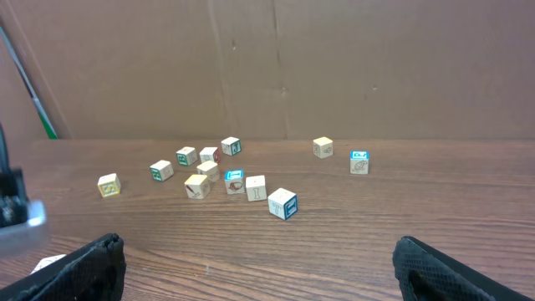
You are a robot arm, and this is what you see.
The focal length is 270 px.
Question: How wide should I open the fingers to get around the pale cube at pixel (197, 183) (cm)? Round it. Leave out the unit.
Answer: 4

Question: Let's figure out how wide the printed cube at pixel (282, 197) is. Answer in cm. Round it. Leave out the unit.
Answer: 5

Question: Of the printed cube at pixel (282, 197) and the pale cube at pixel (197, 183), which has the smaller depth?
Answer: printed cube

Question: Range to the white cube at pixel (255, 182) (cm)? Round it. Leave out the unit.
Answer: 44

